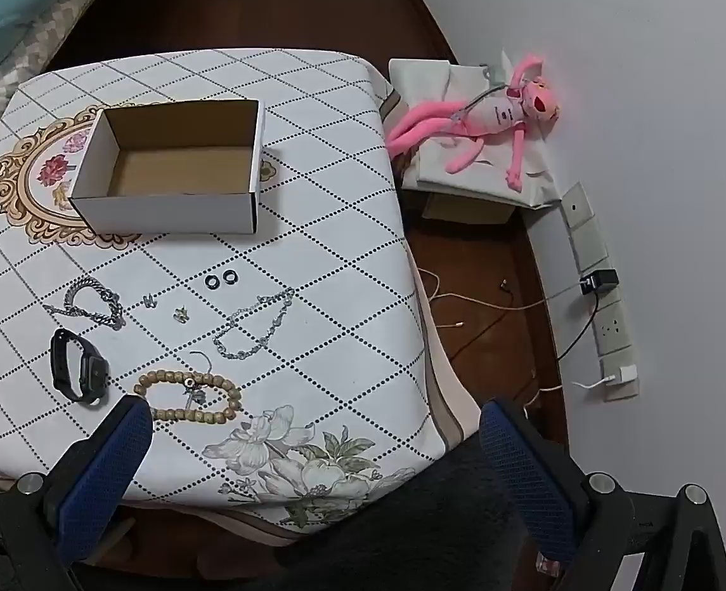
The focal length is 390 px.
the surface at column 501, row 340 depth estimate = 87cm
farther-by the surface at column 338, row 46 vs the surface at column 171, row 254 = 80cm
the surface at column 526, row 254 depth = 91cm
